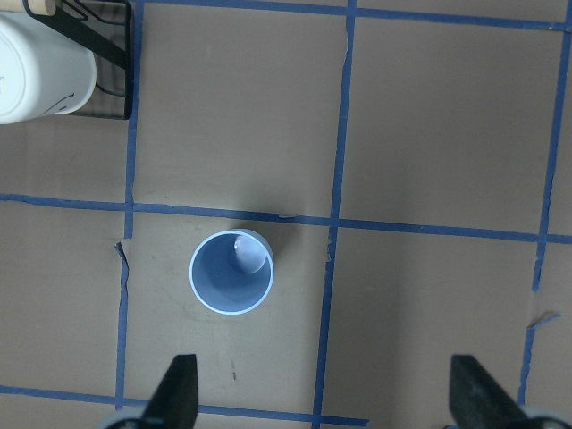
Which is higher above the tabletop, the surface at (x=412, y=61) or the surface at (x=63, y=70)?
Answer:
the surface at (x=63, y=70)
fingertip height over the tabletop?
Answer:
0.329m
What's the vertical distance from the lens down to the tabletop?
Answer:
0.485m
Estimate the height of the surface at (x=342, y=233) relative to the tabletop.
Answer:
0.000m
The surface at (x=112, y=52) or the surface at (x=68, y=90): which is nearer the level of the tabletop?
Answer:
the surface at (x=112, y=52)
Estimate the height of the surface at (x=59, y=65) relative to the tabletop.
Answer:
0.128m
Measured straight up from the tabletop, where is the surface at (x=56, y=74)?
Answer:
0.129m
